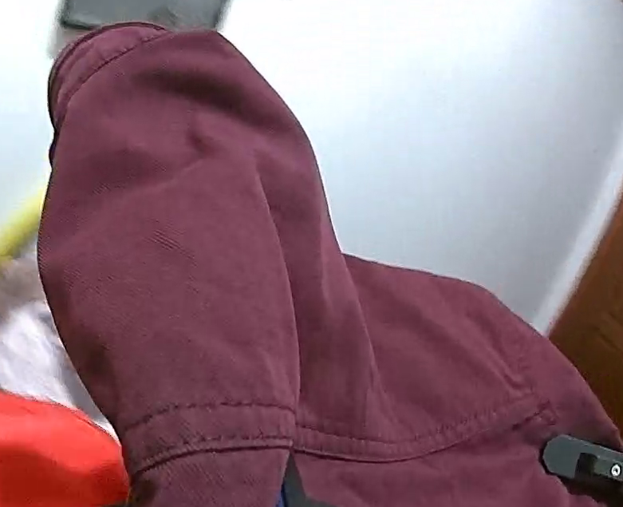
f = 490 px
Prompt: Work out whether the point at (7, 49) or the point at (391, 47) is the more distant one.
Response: the point at (391, 47)

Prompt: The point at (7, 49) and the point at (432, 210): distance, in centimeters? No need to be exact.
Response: roughly 143cm

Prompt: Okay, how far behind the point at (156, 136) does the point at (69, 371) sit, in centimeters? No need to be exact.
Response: roughly 37cm

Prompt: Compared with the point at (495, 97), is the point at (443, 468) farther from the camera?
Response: no

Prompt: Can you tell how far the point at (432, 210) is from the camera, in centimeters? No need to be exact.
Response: roughly 173cm

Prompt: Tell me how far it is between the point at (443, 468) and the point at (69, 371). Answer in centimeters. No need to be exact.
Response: roughly 48cm

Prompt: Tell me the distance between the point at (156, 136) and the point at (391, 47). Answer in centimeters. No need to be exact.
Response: roughly 143cm

